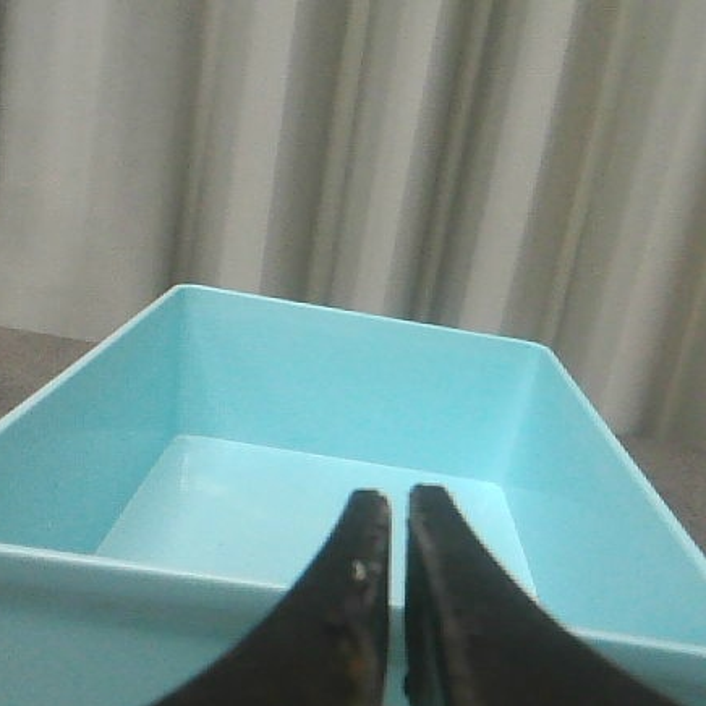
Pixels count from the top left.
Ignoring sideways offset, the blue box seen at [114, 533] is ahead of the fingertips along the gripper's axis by 9.7 inches.
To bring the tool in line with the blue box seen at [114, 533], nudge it left.
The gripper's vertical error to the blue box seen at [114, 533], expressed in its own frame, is 5.9 inches down.
